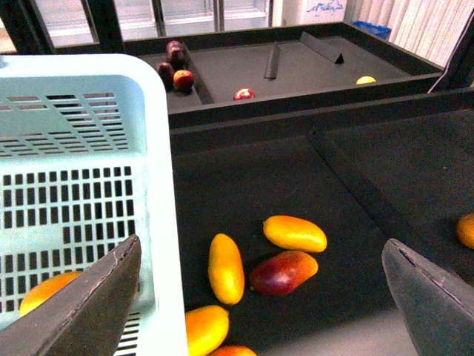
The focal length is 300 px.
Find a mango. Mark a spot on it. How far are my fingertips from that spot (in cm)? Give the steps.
Where the fingertips would meet: at (260, 248), depth ~ 10.0 cm
Mango: at (282, 274), depth ~ 48.9 cm
Forward = object depth - fingertip depth = 48.9 - 10.0 = 38.9 cm
Right of the fingertips ~ 6.7 cm
Down from the fingertips ~ 13.1 cm
Distance = sqrt(forward**2 + right**2 + down**2) = sqrt(38.9**2 + 6.7**2 + 13.1**2) = 41.6 cm
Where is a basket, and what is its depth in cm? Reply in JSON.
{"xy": [86, 177], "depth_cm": 41.0}
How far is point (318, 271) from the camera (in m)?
0.530
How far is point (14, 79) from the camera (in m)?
0.234
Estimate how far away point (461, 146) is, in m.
0.861
